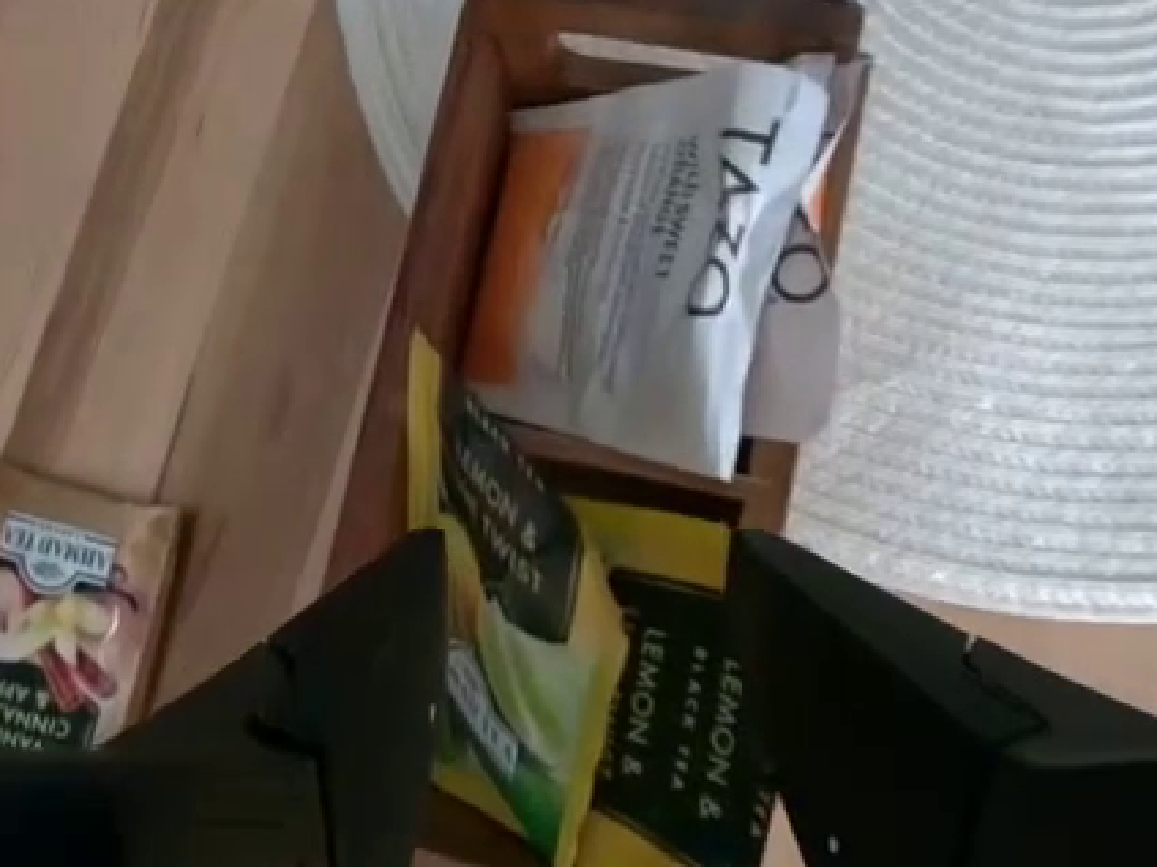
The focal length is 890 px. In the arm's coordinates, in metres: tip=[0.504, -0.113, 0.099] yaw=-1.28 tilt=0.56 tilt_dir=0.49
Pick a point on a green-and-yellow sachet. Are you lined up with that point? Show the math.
Green-and-yellow sachet: at (517, 612)
Where the gripper would land: (609, 566)
Error right in the image ≈ -0.016 m
Error up in the image ≈ -0.007 m
Image right, in the arm's axes = (cos(yaw), sin(yaw)) = (cos(-1.28), sin(-1.28)) = (0.287, -0.958)
Image up, in the arm's axes = (-sin(yaw), cos(yaw)) = (0.958, 0.287)
Move = error right * image right + error up * image up = -0.016 * (0.287, -0.958) + (-0.007) * (0.958, 0.287) = (-0.011, 0.013) m
Target = tip + move = (0.504, -0.113) + (-0.011, 0.013) = (0.493, -0.100) m
Length of the move = sqrt((-0.011)^2 + 0.013^2) = 0.017 m
Lined up (within 0.02 m)? 0.017 < 0.02, so yes
